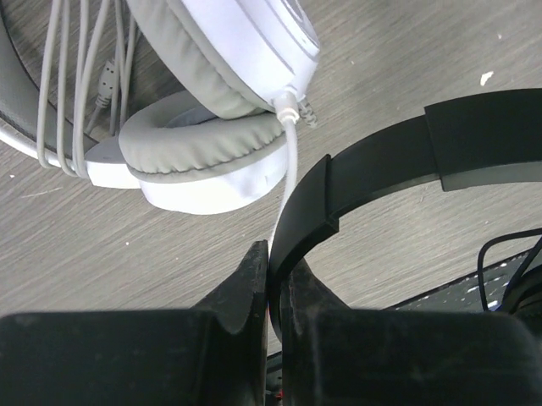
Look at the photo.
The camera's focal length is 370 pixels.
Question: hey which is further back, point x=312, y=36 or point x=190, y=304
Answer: Point x=190, y=304

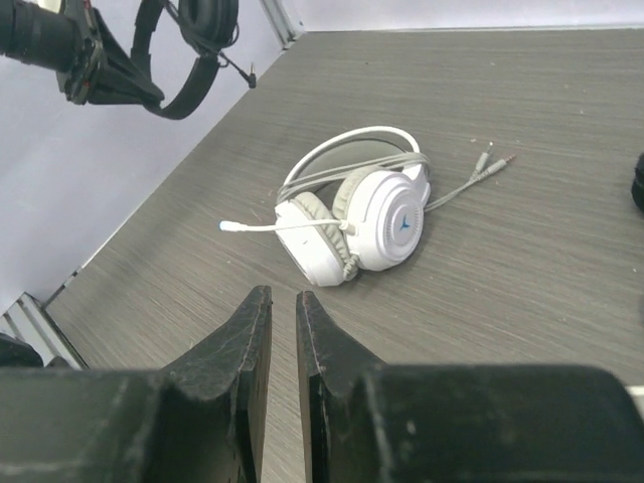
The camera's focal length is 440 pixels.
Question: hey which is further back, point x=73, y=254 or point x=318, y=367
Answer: Point x=73, y=254

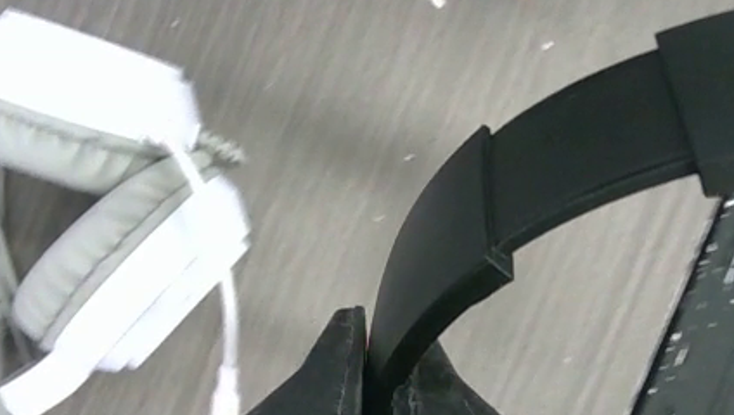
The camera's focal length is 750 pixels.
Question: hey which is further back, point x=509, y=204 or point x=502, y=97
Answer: Point x=502, y=97

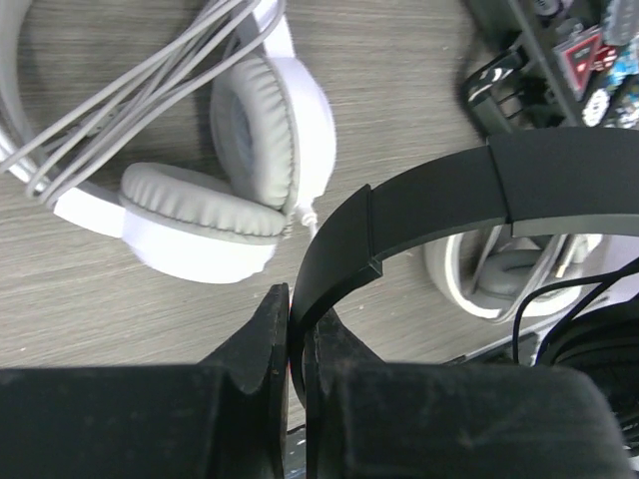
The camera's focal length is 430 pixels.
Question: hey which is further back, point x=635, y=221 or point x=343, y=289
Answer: Point x=343, y=289

